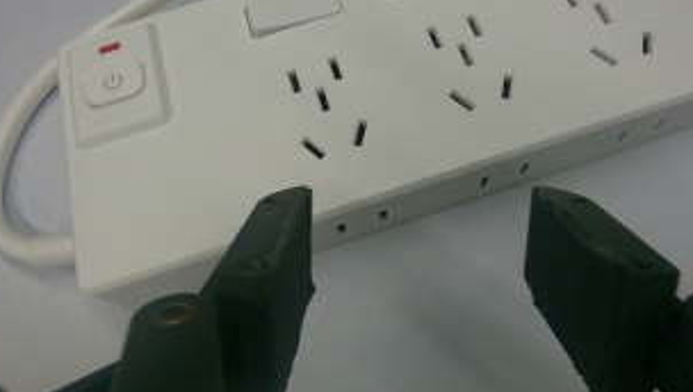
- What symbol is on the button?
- A power symbol.
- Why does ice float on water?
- Ice is less dense than liquid water, so it floats.
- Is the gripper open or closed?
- It is open.
- Give the depth of the square power button at 119,85 relative to the camera. Round it.
- Measured from the camera, the square power button at 119,85 is 15 centimeters away.
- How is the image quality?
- The image is somewhat dim and soft, with muted colours.
